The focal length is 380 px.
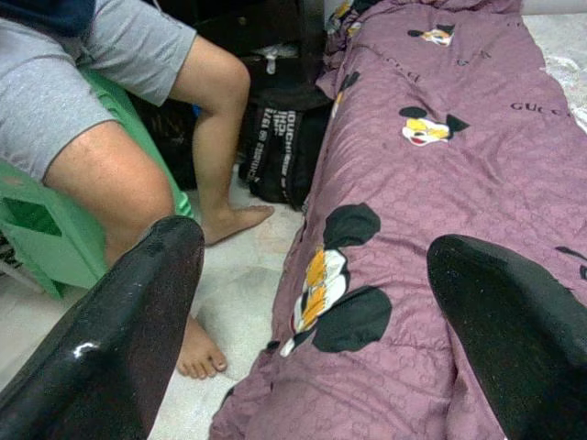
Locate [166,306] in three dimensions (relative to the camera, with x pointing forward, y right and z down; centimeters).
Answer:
(7.6, -2.7, 1.8)

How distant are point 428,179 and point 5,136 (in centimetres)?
61.0

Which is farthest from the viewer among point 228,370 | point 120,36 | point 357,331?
point 228,370

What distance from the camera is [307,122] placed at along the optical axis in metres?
1.070

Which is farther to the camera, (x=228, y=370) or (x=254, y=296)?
(x=254, y=296)

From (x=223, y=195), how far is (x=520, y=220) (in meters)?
0.696

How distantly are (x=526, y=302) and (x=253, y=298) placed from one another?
36.44 inches

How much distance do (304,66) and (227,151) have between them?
0.379m

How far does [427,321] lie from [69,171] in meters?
0.502

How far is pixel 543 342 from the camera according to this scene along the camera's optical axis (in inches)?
2.43

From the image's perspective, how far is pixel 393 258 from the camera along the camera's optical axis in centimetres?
47.7

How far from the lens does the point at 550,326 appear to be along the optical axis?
0.061 meters

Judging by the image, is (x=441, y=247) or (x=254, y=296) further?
(x=254, y=296)

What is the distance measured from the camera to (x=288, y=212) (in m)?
1.169

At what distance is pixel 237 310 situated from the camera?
0.942 m

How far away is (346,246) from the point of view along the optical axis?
51.6 cm

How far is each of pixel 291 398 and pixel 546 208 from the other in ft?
1.419

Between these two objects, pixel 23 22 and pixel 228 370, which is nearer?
pixel 23 22

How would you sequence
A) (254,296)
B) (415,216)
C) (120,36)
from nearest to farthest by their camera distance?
1. (415,216)
2. (120,36)
3. (254,296)

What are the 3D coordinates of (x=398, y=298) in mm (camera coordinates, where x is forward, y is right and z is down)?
(428, 120, 91)

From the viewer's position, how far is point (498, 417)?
7.5 centimetres

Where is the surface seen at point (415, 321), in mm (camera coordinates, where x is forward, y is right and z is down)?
(405, 133, 111)

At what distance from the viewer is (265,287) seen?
0.981 metres
